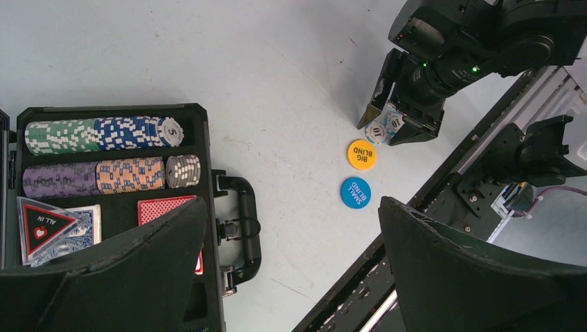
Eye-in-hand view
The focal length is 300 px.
[request] How wide do my fingers need to spread to hold the blue disc near <355, 189>? No need to be exact.
[reply] about 5 centimetres
[request] What's the distance to the yellow disc near <361, 149> from the camera position? No need to be exact.
[reply] about 48 centimetres
[request] How far is the blue disc near <355, 189> from me, looking through this camera? No need to be exact.
[reply] about 47 centimetres
